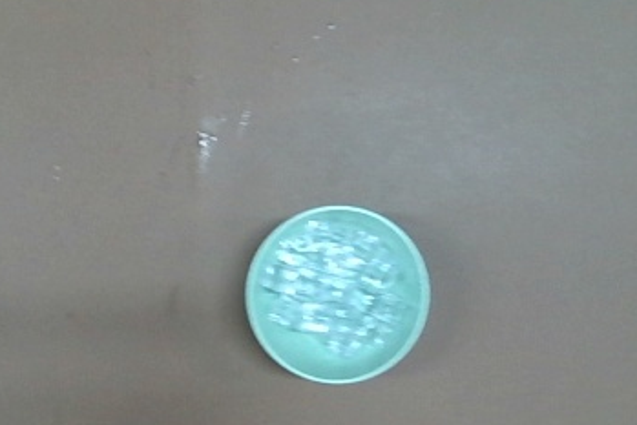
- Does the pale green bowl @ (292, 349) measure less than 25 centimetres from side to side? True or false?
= True
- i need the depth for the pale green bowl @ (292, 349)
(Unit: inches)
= 22.1
